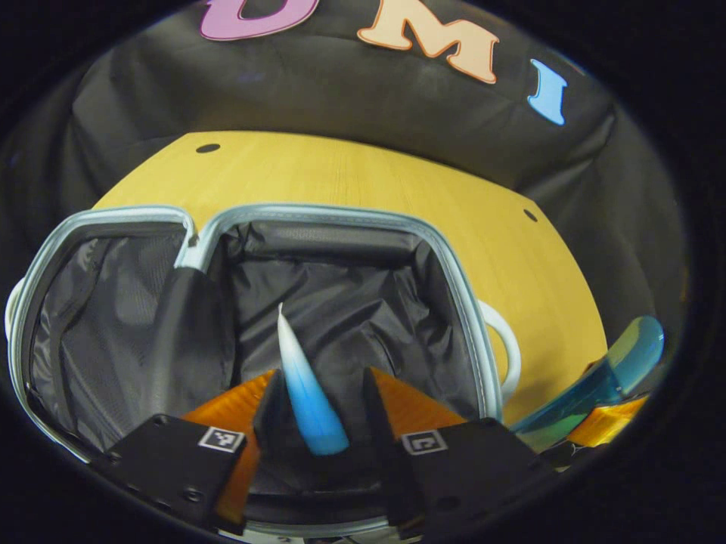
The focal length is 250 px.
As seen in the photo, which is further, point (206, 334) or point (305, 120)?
point (305, 120)

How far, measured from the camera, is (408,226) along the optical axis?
0.741 feet

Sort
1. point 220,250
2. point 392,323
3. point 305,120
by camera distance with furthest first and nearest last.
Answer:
point 305,120 > point 392,323 > point 220,250

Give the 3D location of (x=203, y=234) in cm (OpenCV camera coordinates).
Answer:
(-13.6, -3.8, 17.3)

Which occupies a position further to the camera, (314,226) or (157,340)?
(314,226)

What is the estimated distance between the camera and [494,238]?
0.426 meters

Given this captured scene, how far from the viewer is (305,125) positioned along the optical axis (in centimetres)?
46.1

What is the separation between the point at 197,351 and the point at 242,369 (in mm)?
50

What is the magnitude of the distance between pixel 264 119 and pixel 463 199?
19.75 inches

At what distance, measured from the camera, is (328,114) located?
44.1 cm

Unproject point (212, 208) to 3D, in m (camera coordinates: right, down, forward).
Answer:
(-0.208, -0.104, 0.282)

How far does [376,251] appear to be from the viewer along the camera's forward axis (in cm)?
23.7

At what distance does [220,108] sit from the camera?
0.370m

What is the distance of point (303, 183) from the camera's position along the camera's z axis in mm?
366

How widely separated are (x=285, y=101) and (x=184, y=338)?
560 mm

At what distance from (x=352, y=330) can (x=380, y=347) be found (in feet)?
0.107

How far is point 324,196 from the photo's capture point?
0.357m

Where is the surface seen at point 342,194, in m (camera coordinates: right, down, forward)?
(-0.030, -0.142, 0.370)

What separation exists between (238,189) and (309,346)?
0.292 metres

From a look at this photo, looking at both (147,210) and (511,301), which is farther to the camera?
(511,301)

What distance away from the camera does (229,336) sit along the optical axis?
168 mm

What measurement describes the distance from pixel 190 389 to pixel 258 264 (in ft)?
0.509

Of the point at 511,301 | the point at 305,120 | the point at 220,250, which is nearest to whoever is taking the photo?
the point at 220,250
